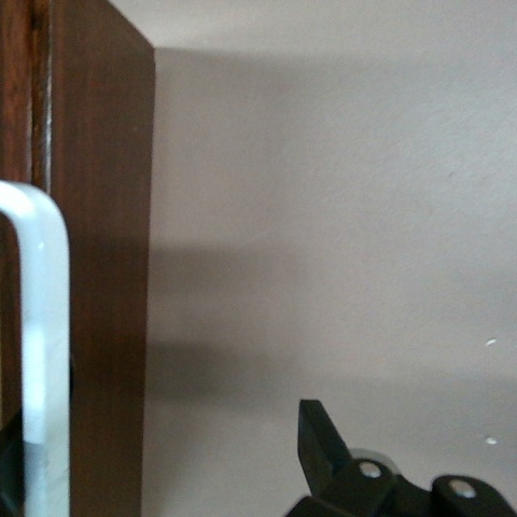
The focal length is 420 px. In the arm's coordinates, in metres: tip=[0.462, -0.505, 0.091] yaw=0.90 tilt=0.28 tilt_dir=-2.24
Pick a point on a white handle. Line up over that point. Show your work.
White handle: at (31, 210)
Going straight down, the gripper lands at: (229, 347)
Offset right in the picture ≈ -0.020 m
Offset up in the picture ≈ 0.082 m
Picture right, in the arm's axes = (cos(yaw), sin(yaw)) = (cos(0.90), sin(0.90)) = (0.622, 0.783)
Picture up, in the arm's axes = (-sin(yaw), cos(yaw)) = (-0.783, 0.622)
Move = offset right · picture right + offset up · picture up = -0.020 · (0.622, 0.783) + 0.082 · (-0.783, 0.622) = (-0.077, 0.035) m
Target = tip + move = (0.462, -0.505) + (-0.077, 0.035) = (0.385, -0.470) m
Length of the move = √((-0.077)² + 0.035²) = 0.085 m
Lined up already (within 0.02 m)? 0.085 ≥ 0.02, so no
